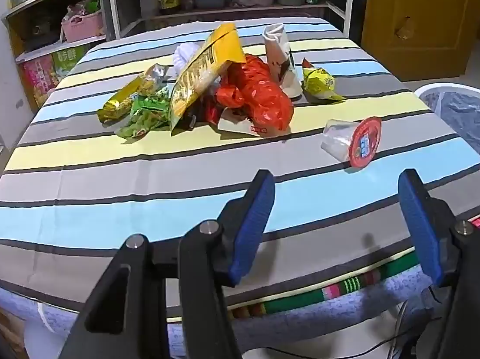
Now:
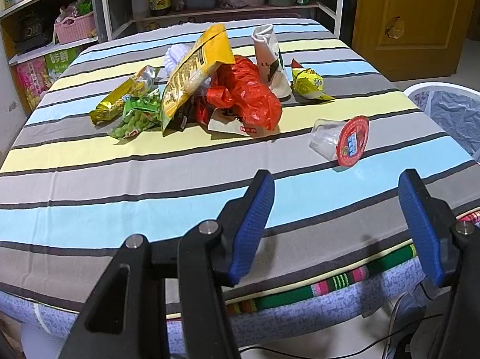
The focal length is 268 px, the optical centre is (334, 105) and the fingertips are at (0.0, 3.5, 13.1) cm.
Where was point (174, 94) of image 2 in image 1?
[183, 93]
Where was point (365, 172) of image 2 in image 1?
[377, 174]
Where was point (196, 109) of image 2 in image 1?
[205, 109]
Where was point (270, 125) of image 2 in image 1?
[281, 125]
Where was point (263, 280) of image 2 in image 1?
[273, 284]
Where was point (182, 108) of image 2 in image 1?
[191, 107]
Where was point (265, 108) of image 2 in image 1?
[277, 108]
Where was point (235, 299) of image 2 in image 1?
[245, 303]
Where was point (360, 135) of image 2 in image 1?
[372, 135]
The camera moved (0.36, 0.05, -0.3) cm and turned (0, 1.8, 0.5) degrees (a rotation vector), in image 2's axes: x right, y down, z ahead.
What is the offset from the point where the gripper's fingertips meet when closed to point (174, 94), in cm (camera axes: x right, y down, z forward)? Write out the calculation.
Same point in image 1: (183, 93)
Lens distortion: too large to triangulate
Estimated depth ~ 23.3 cm
Right of the camera ~ -16.0 cm
Down from the camera ~ -1.1 cm
From the fingertips = (right, down, depth) - fingertips = (-16.0, -1.1, 23.3) - (0.0, 3.5, 13.1) = (-16.0, -4.6, 10.2) cm
Between the fingers? no
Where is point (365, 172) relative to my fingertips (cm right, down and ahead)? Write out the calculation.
Same point in image 1: (377, 174)
Lens distortion: small
Without the rotation = (377, 174) rotated by (0, -1.8, -0.5) degrees = (369, 173)
Parallax in x = 369 - 365 = 4 px, too small to triangulate
Estimated depth ~ 22.9 cm
Right of the camera ~ 2.7 cm
Down from the camera ~ 5.9 cm
From the fingertips = (right, down, depth) - fingertips = (2.7, 5.9, 22.9) - (0.0, 3.5, 13.1) = (2.7, 2.4, 9.8) cm
Between the fingers? no
